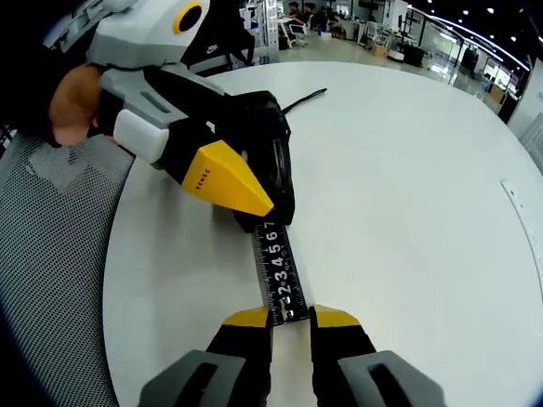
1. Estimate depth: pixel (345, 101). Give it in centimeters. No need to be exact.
27 cm or so.
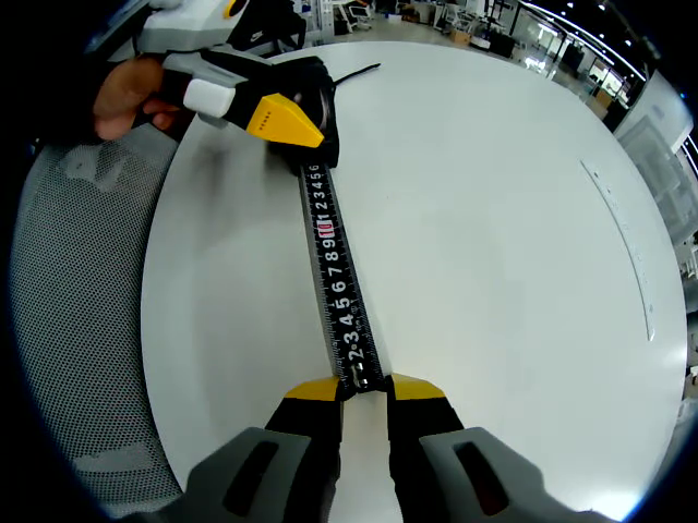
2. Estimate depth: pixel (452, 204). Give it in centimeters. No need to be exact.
17 cm or so.
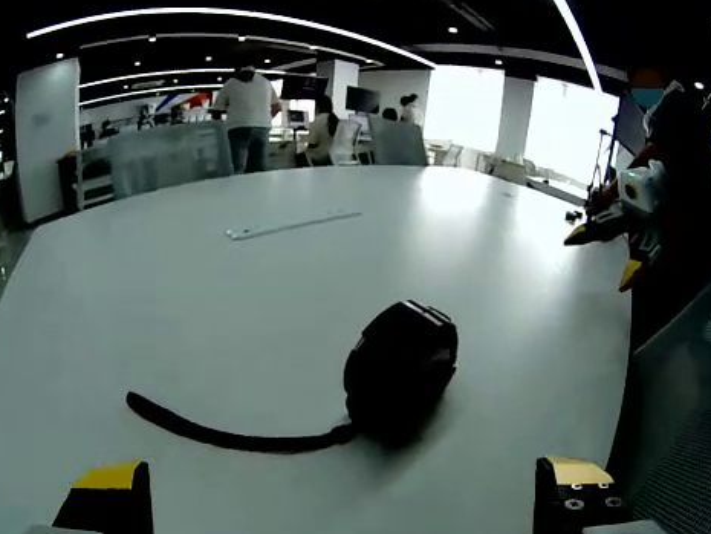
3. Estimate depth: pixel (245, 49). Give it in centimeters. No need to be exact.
504 cm or so.
